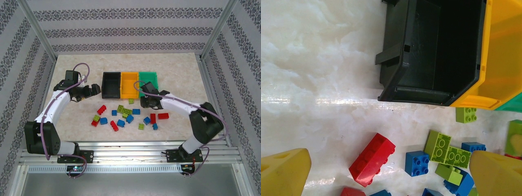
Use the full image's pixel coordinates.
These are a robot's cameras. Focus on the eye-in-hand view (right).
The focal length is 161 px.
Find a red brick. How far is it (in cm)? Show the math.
Position in the image: (372, 159)
Edges: (355, 180), (388, 139)
Span in the image = sqrt((388 - 355)**2 + (180 - 139)**2) = 53 px
True span ~ 6.3 cm
Distance = focal length * true span / span in the image = 161 * 6.3 / 53 = 19.1 cm
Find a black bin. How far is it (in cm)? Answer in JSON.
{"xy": [432, 49], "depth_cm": 27.0}
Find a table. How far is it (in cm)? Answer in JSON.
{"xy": [310, 61], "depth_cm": 19.2}
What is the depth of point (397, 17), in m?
0.192
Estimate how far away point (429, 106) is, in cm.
27.9
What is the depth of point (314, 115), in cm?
19.7
